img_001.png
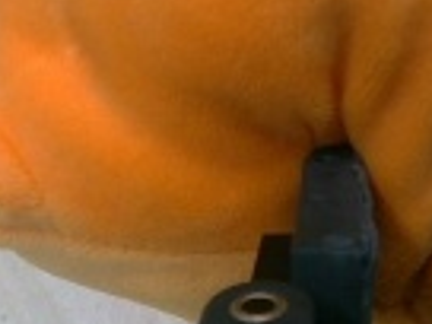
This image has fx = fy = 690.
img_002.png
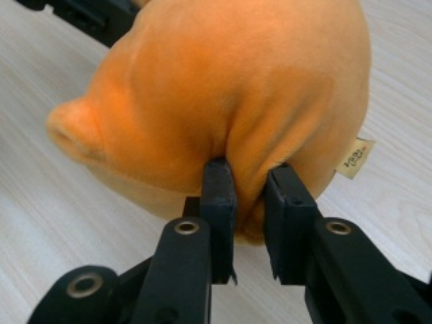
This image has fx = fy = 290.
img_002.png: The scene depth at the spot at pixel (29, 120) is 23.6 cm.
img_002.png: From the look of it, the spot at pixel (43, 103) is 24.4 cm from the camera.
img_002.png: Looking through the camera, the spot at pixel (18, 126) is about 23.3 cm away.
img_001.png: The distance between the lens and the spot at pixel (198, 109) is 9.8 cm.
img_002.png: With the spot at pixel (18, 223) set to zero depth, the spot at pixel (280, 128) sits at -11.9 cm.
